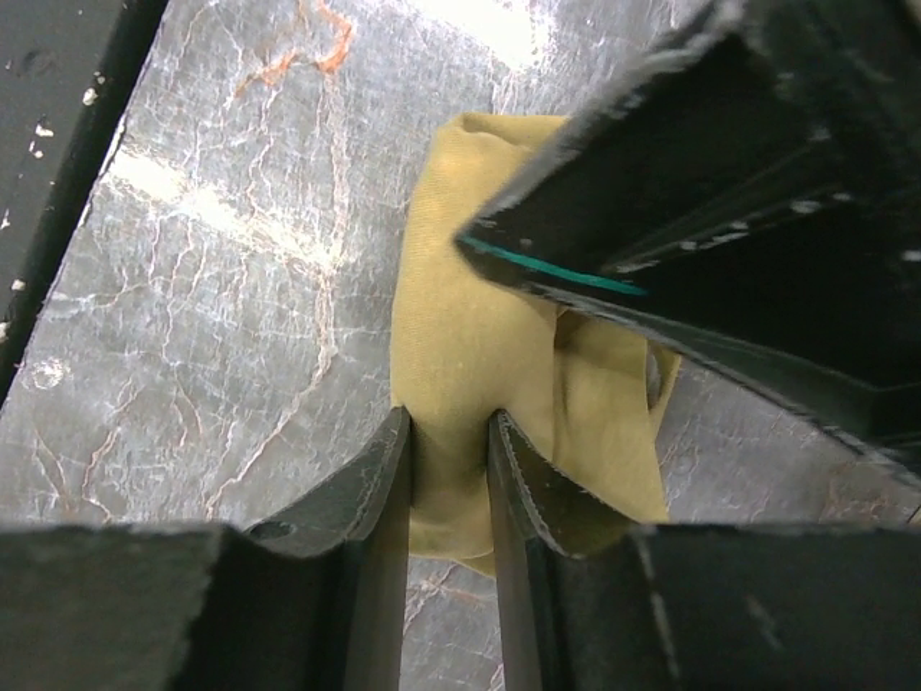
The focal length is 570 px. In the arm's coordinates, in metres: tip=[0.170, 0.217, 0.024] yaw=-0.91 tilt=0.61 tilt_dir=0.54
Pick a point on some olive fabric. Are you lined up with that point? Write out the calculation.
Olive fabric: at (478, 346)
Going straight down, the gripper lands at: (450, 425)
Offset right in the picture ≈ 0.005 m
Offset up in the picture ≈ 0.025 m
Picture right, in the arm's axes = (cos(yaw), sin(yaw)) = (cos(-0.91), sin(-0.91)) = (0.614, -0.790)
Picture up, in the arm's axes = (-sin(yaw), cos(yaw)) = (0.790, 0.614)
Move = offset right * picture right + offset up * picture up = 0.005 * (0.614, -0.790) + 0.025 * (0.790, 0.614) = (0.023, 0.011) m
New position = tip + move = (0.170, 0.217) + (0.023, 0.011) = (0.193, 0.228) m
Distance to move = sqrt(0.023^2 + 0.011^2) = 0.025 m
Lined up (within 0.02 m)? 0.025 >= 0.02, so no
